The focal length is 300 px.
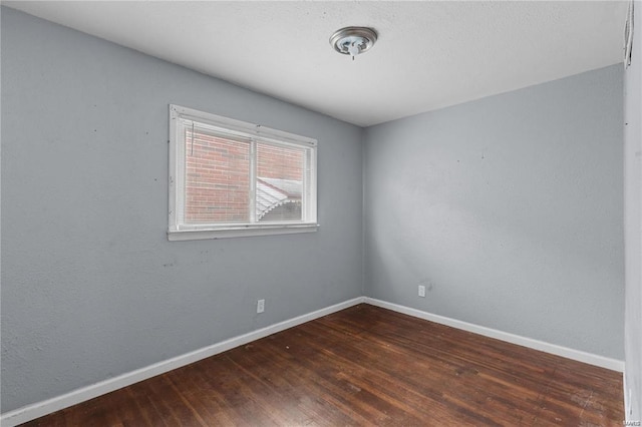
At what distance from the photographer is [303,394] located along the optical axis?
2010 millimetres

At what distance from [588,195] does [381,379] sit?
7.30 ft

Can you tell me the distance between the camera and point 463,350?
8.68 feet

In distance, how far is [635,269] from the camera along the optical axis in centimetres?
132

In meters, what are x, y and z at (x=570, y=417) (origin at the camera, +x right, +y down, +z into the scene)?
(1.49, 1.22, 1.77)

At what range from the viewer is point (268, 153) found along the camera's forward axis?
3020 millimetres

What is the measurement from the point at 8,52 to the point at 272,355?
8.78 feet

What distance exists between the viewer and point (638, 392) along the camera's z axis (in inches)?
46.1

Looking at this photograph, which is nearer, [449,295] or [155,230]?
[155,230]

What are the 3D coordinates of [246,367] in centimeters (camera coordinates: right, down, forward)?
(-59, 122, 234)

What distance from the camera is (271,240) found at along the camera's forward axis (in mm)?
2990

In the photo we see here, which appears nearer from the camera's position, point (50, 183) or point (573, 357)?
point (50, 183)

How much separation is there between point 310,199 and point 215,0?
213cm

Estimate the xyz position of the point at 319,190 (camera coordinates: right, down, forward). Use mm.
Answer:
(-18, -266, 3496)

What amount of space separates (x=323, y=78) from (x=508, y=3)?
4.55ft

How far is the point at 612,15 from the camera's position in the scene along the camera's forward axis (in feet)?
5.64

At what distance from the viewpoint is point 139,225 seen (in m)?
2.16

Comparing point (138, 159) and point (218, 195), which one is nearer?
point (138, 159)

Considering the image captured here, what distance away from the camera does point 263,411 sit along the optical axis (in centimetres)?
184

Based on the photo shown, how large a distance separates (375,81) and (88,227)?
2.48m

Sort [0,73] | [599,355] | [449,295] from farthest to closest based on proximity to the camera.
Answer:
[449,295] → [599,355] → [0,73]

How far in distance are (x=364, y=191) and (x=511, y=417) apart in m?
2.80

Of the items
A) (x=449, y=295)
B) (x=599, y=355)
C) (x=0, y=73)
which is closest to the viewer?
(x=0, y=73)
